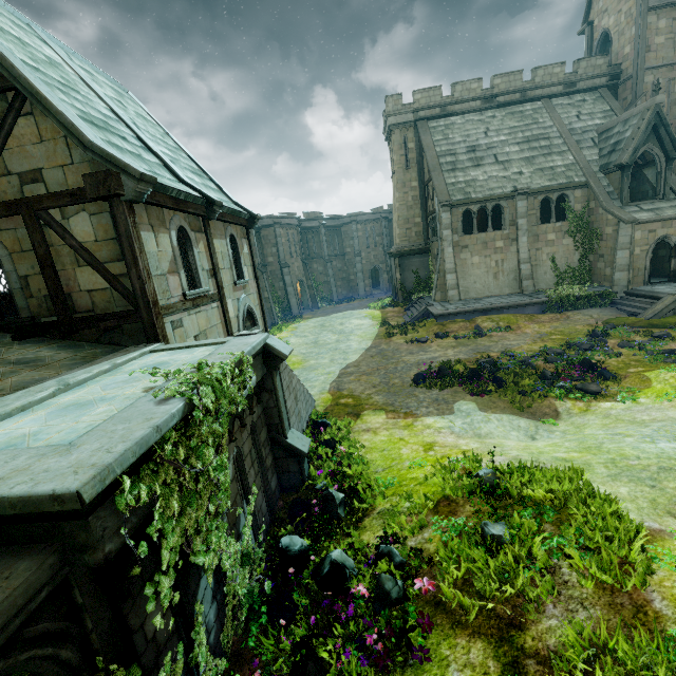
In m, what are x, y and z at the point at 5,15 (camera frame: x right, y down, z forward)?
(-8.85, -8.59, 9.00)

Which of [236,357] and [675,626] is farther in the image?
[236,357]

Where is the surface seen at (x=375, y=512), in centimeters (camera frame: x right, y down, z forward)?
(75, 349, 674)

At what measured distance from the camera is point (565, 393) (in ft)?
33.7

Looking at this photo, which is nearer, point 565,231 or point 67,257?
point 67,257

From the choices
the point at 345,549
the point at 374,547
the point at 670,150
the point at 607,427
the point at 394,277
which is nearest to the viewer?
the point at 374,547

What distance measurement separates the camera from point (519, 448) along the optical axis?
8.01m

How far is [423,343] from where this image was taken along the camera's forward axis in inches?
742

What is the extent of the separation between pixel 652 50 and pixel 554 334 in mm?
22984

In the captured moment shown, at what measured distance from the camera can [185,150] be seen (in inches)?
580

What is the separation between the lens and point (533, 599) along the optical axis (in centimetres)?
414

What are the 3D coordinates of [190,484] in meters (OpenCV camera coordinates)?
(-1.78, 1.77, 4.08)

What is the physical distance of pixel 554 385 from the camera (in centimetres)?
1162

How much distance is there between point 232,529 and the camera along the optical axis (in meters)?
5.70

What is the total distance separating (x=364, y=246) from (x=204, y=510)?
41641 mm

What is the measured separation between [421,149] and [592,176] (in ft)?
39.0

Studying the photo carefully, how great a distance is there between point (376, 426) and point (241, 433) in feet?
17.0

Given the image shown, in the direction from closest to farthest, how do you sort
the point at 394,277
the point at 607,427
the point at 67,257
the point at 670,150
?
1. the point at 67,257
2. the point at 607,427
3. the point at 670,150
4. the point at 394,277

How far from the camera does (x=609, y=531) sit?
14.8 feet

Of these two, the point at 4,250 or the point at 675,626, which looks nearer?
the point at 675,626

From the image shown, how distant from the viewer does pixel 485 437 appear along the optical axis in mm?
9344

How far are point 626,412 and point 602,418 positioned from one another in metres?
0.63

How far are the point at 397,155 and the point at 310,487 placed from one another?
2741 cm
